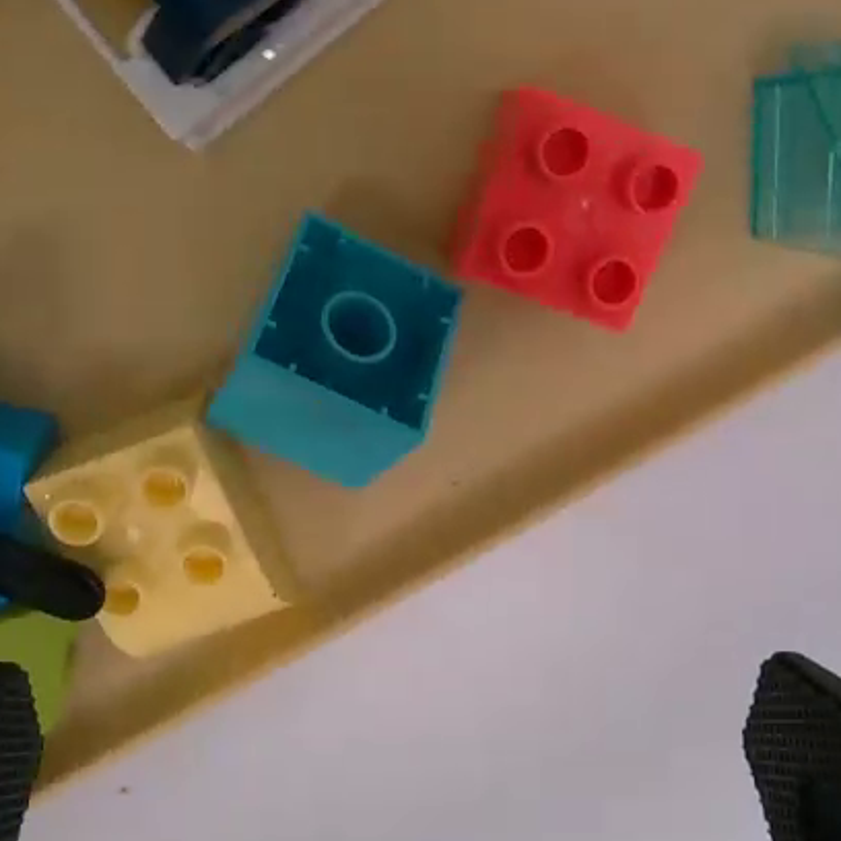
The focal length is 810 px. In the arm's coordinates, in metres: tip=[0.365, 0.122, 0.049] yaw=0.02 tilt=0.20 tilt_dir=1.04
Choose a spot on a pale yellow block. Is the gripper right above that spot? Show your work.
Pale yellow block: pixel (163, 534)
Going straight down, the gripper lands at: (358, 480)
Offset right in the picture ≈ -0.036 m
Offset up in the picture ≈ -0.002 m
Picture right, in the arm's axes = (cos(yaw), sin(yaw)) = (cos(0.02), sin(0.02)) = (1.000, 0.020)
Picture up, in the arm's axes = (-sin(yaw), cos(yaw)) = (-0.020, 1.000)
Move = offset right × picture right + offset up × picture up = -0.036 × (1.000, 0.020) + (-0.002) × (-0.020, 1.000) = (-0.036, -0.003) m
Target = tip + move = (0.365, 0.122) + (-0.036, -0.003) = (0.329, 0.119) m
Length of the move = √((-0.036)² + (-0.003)²) = 0.036 m
Lined up (within 0.02 m)? 0.036 ≥ 0.02, so no
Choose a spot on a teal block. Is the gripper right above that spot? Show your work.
Teal block: pixel (339, 374)
Going straight down, the gripper lands at: (358, 480)
Offset right in the picture ≈ -0.004 m
Offset up in the picture ≈ 0.028 m
Picture right, in the arm's axes = (cos(yaw), sin(yaw)) = (cos(0.02), sin(0.02)) = (1.000, 0.020)
Picture up, in the arm's axes = (-sin(yaw), cos(yaw)) = (-0.020, 1.000)
Move = offset right × picture right + offset up × picture up = -0.004 × (1.000, 0.020) + 0.028 × (-0.020, 1.000) = (-0.005, 0.028) m
Target = tip + move = (0.365, 0.122) + (-0.005, 0.028) = (0.360, 0.150) m
Length of the move = √((-0.005)² + 0.028²) = 0.028 m
Lined up (within 0.02 m)? 0.028 ≥ 0.02, so no
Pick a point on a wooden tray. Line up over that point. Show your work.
Wooden tray: pixel (541, 493)
Going straight down, the gripper lands at: (358, 480)
Offset right in the picture ≈ 0.037 m
Offset up in the picture ≈ -0.004 m
Picture right, in the arm's axes = (cos(yaw), sin(yaw)) = (cos(0.02), sin(0.02)) = (1.000, 0.020)
Picture up, in the arm's axes = (-sin(yaw), cos(yaw)) = (-0.020, 1.000)
Move = offset right × picture right + offset up × picture up = 0.037 × (1.000, 0.020) + (-0.004) × (-0.020, 1.000) = (0.037, -0.003) m
Target = tip + move = (0.365, 0.122) + (0.037, -0.003) = (0.402, 0.119) m
Length of the move = √(0.037² + (-0.003)²) = 0.037 m
Lined up already (within 0.02 m)? 0.037 ≥ 0.02, so no
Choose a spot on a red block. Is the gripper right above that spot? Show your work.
Red block: pixel (576, 209)
Going straight down, the gripper lands at: (358, 480)
Offset right in the picture ≈ 0.036 m
Offset up in the picture ≈ 0.053 m
Picture right, in the arm's axes = (cos(yaw), sin(yaw)) = (cos(0.02), sin(0.02)) = (1.000, 0.020)
Picture up, in the arm's axes = (-sin(yaw), cos(yaw)) = (-0.020, 1.000)
Move = offset right × picture right + offset up × picture up = 0.036 × (1.000, 0.020) + 0.053 × (-0.020, 1.000) = (0.035, 0.054) m
Target = tip + move = (0.365, 0.122) + (0.035, 0.054) = (0.400, 0.176) m
Length of the move = √(0.035² + 0.054²) = 0.064 m
Lined up (within 0.02 m)? 0.064 ≥ 0.02, so no
